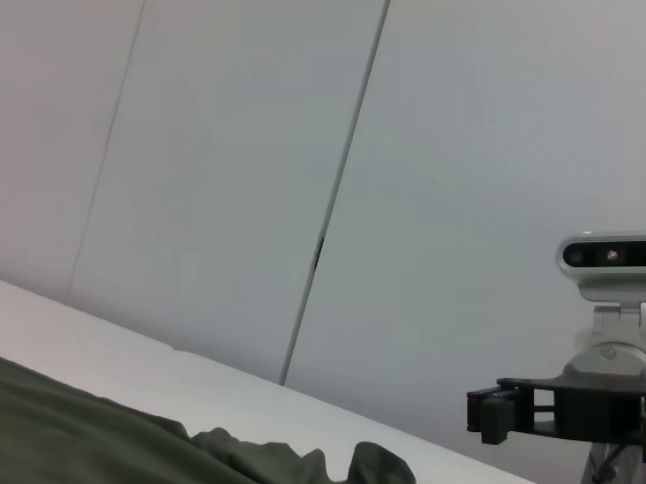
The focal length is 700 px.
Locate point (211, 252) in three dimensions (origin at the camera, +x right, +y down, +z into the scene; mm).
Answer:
(-150, 15, 939)

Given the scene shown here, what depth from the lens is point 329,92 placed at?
0.893 metres

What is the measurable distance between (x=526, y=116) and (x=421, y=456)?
39.6 cm

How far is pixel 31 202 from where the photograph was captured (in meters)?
1.048

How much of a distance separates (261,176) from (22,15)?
1.572 ft

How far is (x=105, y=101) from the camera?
1010mm

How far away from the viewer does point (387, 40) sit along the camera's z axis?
871mm

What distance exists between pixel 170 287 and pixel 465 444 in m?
0.435

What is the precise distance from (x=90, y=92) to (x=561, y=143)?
0.649 m

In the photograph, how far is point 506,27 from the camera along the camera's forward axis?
82.5 centimetres

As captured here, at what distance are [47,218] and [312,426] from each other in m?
0.555

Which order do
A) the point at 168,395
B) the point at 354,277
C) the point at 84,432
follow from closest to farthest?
the point at 84,432, the point at 168,395, the point at 354,277

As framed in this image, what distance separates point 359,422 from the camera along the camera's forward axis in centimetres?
79.6

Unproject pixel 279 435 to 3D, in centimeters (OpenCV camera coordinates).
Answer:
(-4.1, 18.2, 65.8)

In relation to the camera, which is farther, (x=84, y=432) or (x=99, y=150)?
(x=99, y=150)

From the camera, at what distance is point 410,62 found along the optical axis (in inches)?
33.85

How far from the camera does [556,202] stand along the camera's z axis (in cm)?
80.0

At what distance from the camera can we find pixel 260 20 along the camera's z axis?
93.1 cm

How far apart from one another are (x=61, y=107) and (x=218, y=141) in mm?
269

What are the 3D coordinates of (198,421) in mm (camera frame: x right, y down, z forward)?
(-112, 162, 629)

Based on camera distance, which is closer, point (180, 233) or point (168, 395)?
point (168, 395)

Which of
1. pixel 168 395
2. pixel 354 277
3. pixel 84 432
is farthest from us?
pixel 354 277
